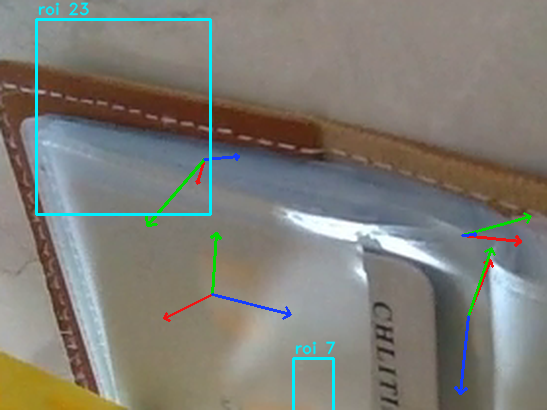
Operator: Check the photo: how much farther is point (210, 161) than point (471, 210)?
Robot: 0.022 m
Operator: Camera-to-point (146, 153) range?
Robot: 0.099 m
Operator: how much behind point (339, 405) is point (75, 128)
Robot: 0.022 m
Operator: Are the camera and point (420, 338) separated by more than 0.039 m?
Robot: Yes
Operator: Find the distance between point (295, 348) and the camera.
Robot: 0.089 m
